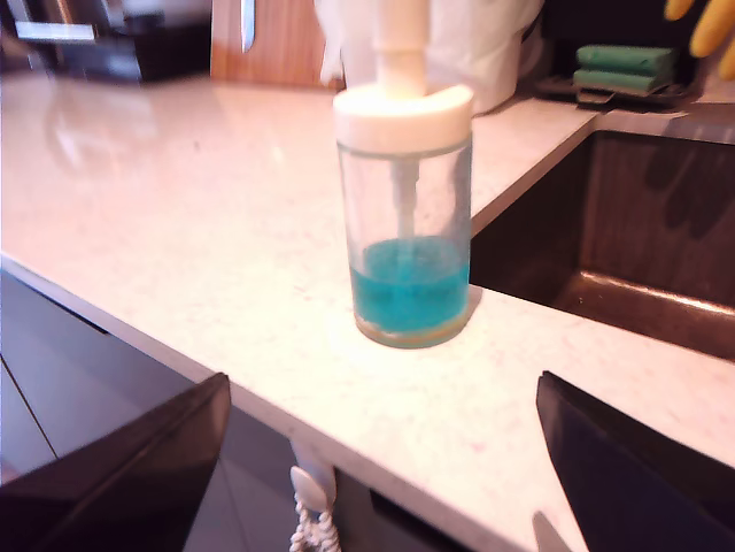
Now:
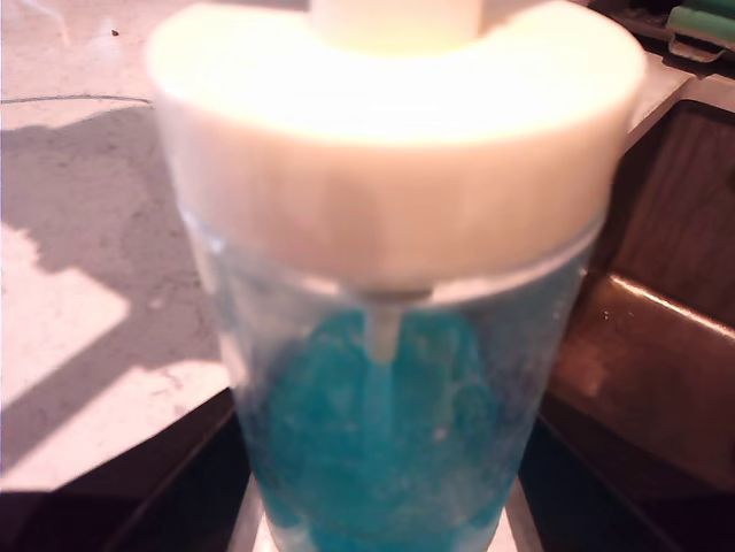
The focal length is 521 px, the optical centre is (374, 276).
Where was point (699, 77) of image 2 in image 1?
[603, 113]
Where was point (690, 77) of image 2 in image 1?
[596, 114]
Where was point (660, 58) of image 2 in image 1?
[575, 106]
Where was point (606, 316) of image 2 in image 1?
[583, 303]
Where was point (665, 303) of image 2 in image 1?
[626, 285]
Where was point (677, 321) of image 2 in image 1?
[638, 297]
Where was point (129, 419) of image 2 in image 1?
[281, 308]
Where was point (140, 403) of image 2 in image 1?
[284, 303]
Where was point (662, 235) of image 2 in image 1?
[609, 232]
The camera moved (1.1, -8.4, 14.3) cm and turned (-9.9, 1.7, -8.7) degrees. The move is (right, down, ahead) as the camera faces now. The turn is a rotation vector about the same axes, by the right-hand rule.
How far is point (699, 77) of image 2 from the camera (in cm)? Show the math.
Same point in image 1: (603, 113)
Lens distortion: small
Without the rotation = (603, 113) rotated by (9.9, -1.7, 8.7) degrees = (629, 50)
Disparity in x = 629 − 699 = -70 px
Pixels from centre = 629 − 374 = 255 px
Depth = (focal length × move right − pixels from centre × move ahead) ÷ disparity = (521 × 1.1 − 255 × 14.3) ÷ (-70) = (573.1 − 3646.5) ÷ (-70) = -3073.4 ÷ (-70) = 43.9 cm
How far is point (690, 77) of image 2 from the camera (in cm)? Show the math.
Same point in image 1: (596, 114)
Lens distortion: small
Without the rotation = (596, 114) rotated by (9.9, -1.7, 8.7) degrees = (622, 49)
Disparity in x = 622 − 690 = -68 px
Pixels from centre = 622 − 374 = 248 px
Depth = (focal length × move right − pixels from centre × move ahead) ÷ disparity = (521 × 1.1 − 248 × 14.3) ÷ (-68) = (573.1 − 3546.4) ÷ (-68) = -2973.3 ÷ (-68) = 43.7 cm
